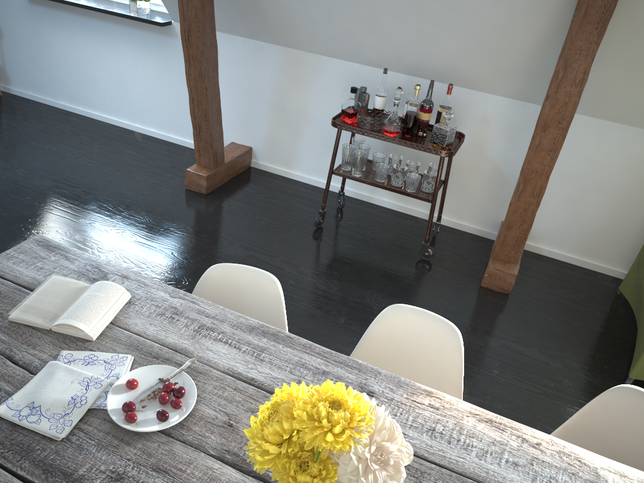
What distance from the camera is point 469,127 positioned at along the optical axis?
11.7 feet

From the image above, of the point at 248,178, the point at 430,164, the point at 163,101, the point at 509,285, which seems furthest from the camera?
the point at 163,101

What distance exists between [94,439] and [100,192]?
280cm

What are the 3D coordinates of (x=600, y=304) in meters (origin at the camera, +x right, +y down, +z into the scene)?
(1.65, 0.37, 3.31)

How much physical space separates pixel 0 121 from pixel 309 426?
4632mm

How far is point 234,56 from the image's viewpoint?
4009mm

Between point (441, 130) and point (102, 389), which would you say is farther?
point (441, 130)

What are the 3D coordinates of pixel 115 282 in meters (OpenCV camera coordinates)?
(-0.63, 0.12, 1.71)

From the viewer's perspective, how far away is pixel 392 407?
1407mm

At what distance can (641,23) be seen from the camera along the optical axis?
253cm

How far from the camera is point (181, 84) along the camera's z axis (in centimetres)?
431

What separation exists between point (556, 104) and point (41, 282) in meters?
2.33

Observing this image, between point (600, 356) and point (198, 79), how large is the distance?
9.21 feet

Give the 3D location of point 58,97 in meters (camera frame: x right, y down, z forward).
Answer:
(-2.31, -1.26, 4.89)

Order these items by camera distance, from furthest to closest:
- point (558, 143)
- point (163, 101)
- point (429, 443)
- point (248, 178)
point (163, 101), point (248, 178), point (558, 143), point (429, 443)

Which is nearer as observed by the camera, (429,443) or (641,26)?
(429,443)

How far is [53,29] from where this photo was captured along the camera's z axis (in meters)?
4.57

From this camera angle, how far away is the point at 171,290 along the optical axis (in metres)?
1.70

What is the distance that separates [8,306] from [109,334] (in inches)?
12.3

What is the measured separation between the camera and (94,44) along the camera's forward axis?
4470mm

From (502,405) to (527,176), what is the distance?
3.92ft

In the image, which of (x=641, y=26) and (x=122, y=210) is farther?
(x=122, y=210)

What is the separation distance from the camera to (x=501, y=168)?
3592mm
